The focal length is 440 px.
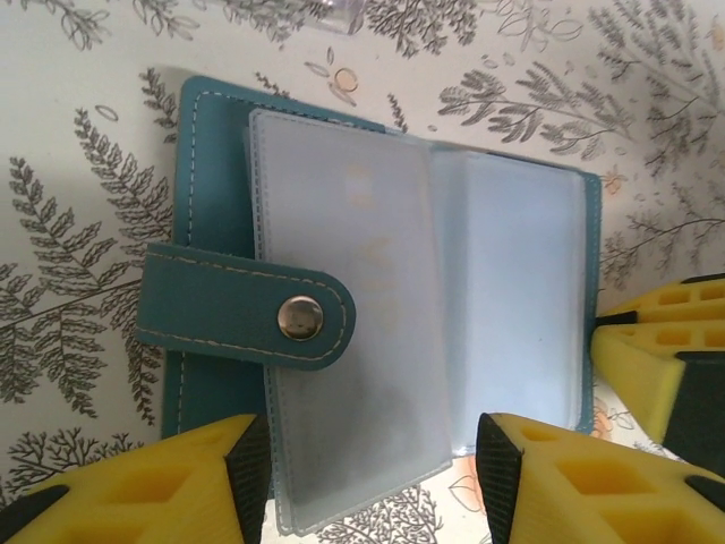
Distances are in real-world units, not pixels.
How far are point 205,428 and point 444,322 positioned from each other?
0.252 ft

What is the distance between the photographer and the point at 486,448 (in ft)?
0.285

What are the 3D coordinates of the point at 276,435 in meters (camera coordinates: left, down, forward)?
(0.021, 0.038, 0.103)

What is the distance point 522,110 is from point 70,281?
16.1cm

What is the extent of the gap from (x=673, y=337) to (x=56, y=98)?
19.5cm

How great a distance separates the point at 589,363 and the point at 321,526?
12.1cm

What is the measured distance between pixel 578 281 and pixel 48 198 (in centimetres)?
16.6

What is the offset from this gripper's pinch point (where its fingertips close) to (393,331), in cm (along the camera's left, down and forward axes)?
(-0.6, -1.8, 2.7)

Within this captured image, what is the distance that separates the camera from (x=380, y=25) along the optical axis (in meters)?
0.144

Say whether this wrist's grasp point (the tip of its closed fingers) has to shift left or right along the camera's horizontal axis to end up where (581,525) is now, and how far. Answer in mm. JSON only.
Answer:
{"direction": "right", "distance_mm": 24}

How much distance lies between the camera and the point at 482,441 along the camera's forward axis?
9.0 centimetres

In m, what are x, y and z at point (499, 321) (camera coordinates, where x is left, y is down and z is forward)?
(-0.043, 0.016, 0.144)

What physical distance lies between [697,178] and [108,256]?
0.262 meters

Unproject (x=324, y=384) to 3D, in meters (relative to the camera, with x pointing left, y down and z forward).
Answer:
(0.010, 0.028, 0.109)

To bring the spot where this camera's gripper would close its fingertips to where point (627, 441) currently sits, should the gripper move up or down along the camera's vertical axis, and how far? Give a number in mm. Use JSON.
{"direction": "down", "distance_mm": 38}

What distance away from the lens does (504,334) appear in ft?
0.476

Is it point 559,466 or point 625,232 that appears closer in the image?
point 559,466

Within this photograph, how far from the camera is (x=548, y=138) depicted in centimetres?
17.6

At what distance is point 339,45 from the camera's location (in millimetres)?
137

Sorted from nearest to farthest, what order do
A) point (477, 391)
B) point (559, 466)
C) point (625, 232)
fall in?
point (559, 466) < point (477, 391) < point (625, 232)

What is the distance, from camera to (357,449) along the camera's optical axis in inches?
4.39

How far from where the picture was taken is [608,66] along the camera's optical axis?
0.195m

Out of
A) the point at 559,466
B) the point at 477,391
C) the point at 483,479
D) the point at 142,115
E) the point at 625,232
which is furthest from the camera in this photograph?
the point at 625,232

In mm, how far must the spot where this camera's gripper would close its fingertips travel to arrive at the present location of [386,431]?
24

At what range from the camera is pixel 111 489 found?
0.063 m

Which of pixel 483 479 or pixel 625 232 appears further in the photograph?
pixel 625 232

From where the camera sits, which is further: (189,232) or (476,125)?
(476,125)
